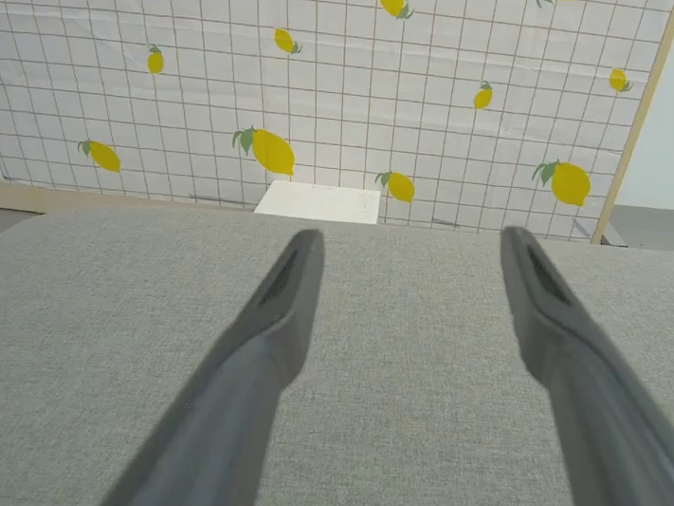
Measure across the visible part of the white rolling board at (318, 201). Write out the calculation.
Actual size: about 22.4 cm
Opposite edges: (263, 196), (378, 208)
Size in the image = sqrt((378 - 263)^2 + (208 - 196)^2) = 116 px
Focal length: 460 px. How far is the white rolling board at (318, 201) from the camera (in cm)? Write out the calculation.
Depth = focal length * actual size / size in the image = 460 * 22.4 / 116 = 88.8 cm
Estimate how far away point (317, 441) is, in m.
0.23
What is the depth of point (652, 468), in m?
0.06
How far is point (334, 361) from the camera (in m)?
0.27
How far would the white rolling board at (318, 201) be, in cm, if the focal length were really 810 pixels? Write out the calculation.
Depth = focal length * actual size / size in the image = 810 * 22.4 / 116 = 156.4 cm
